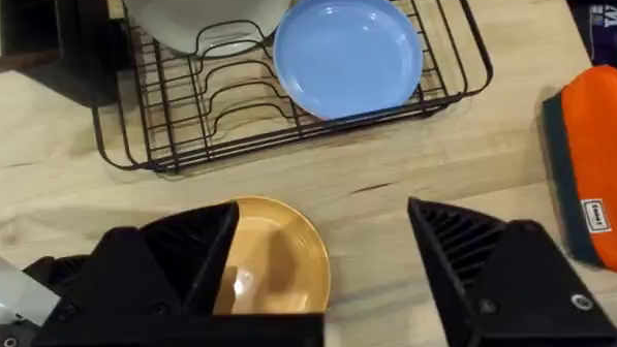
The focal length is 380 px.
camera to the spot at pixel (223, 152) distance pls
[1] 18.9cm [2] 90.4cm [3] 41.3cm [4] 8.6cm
3
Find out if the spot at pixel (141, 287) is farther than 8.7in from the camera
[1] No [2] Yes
1
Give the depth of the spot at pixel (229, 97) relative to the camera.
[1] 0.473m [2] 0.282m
1
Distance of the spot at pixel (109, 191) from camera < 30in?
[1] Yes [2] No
1
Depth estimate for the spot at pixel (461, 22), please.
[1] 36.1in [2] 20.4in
2
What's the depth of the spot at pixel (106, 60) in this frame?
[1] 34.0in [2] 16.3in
2
